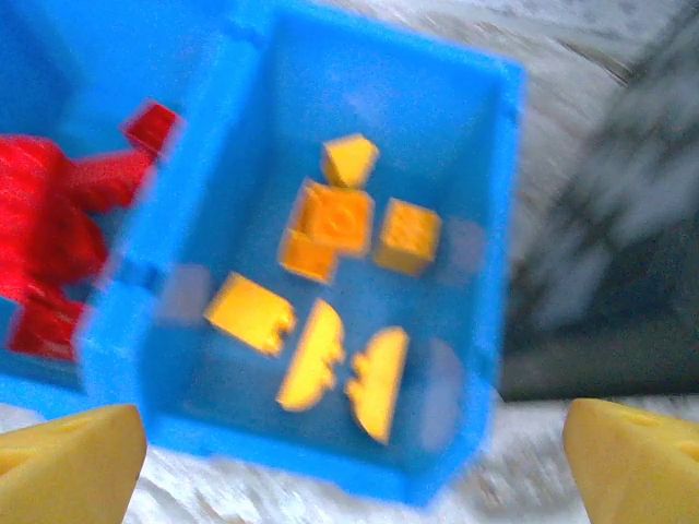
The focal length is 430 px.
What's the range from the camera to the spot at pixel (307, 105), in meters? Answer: The depth is 0.292m.
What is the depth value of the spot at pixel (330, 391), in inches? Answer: It's 10.7in away.
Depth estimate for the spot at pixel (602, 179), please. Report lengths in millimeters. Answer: The spot at pixel (602, 179) sits about 267mm away.
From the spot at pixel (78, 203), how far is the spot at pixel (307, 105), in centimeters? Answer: Somewhere around 16.1cm.
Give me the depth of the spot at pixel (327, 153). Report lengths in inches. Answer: 11.7in or so.
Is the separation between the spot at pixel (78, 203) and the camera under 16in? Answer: yep
